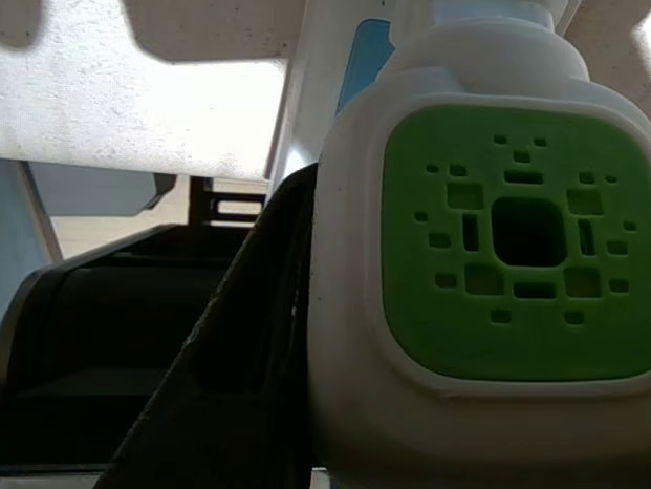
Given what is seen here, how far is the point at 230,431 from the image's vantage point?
7.5cm

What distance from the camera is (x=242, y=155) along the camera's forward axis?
217 mm

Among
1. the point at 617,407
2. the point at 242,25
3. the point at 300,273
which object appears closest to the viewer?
the point at 617,407

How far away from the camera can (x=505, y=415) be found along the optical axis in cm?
7.3

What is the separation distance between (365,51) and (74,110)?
90mm

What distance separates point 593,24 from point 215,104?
0.108 meters

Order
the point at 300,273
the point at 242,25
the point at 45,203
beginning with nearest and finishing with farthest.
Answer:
the point at 300,273, the point at 242,25, the point at 45,203

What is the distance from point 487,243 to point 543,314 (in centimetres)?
1.0

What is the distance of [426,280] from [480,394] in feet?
0.047

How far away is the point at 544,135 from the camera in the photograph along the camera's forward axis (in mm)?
84

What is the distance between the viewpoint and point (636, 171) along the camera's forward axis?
0.083 m

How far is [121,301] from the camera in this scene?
1.402 ft

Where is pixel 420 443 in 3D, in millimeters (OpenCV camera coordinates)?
(10, 22, 73)

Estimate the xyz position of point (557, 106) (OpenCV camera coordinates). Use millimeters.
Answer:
(31, -18, 86)

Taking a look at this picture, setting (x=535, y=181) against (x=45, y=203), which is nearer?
(x=535, y=181)

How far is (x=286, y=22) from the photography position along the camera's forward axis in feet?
0.573

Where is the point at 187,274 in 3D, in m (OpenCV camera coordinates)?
(-0.087, 0.019, 0.456)

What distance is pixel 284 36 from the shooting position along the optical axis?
17.8 cm

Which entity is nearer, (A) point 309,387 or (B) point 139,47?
(A) point 309,387

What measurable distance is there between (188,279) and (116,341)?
0.059 metres

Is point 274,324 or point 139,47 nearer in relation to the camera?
point 274,324

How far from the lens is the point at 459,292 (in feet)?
0.254
